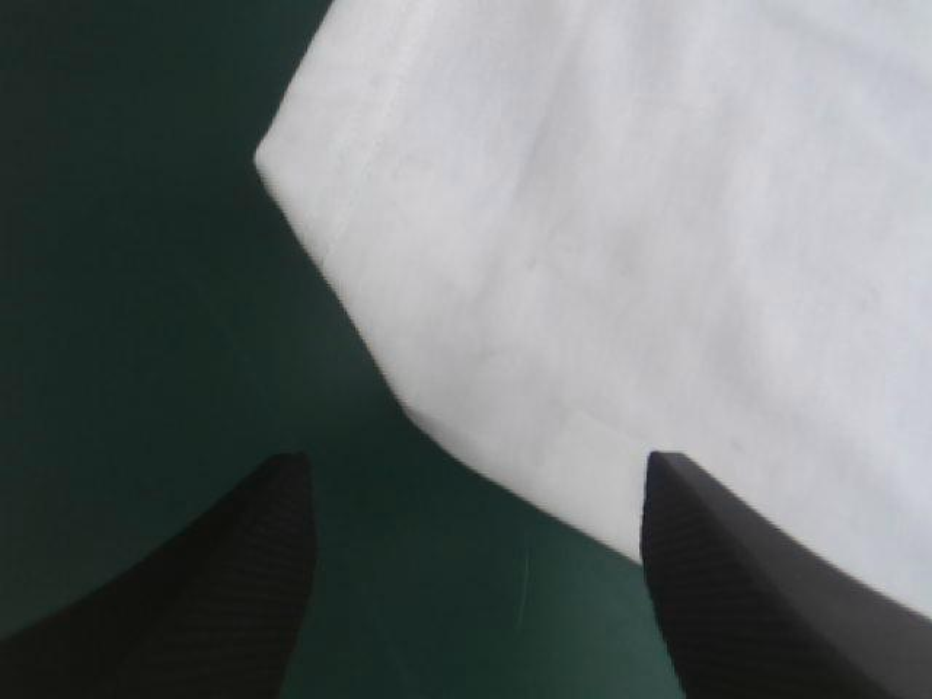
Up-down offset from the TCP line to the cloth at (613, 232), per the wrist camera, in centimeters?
3.3 up
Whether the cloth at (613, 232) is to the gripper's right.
Yes.
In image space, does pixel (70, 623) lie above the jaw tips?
No.
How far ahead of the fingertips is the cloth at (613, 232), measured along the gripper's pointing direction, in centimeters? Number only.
5.6
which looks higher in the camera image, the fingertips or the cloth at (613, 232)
The cloth at (613, 232).
